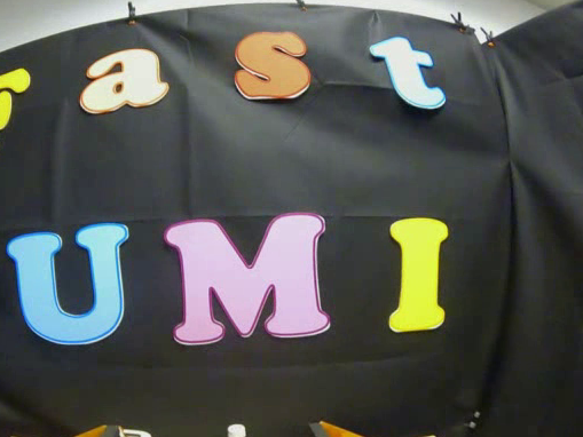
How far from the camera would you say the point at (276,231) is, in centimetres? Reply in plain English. From the viewpoint of this photo, the point at (276,231) is 86.6 centimetres away.
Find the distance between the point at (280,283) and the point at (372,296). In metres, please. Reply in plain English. The point at (372,296) lies at a distance from the point at (280,283) of about 0.229 metres.
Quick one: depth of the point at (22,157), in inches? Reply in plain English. The point at (22,157) is at a depth of 32.6 inches.
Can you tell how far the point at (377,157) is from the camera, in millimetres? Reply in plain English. From the viewpoint of this photo, the point at (377,157) is 925 millimetres away.
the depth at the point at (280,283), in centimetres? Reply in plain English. From the viewpoint of this photo, the point at (280,283) is 84.9 centimetres away.
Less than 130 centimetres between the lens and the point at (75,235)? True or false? true
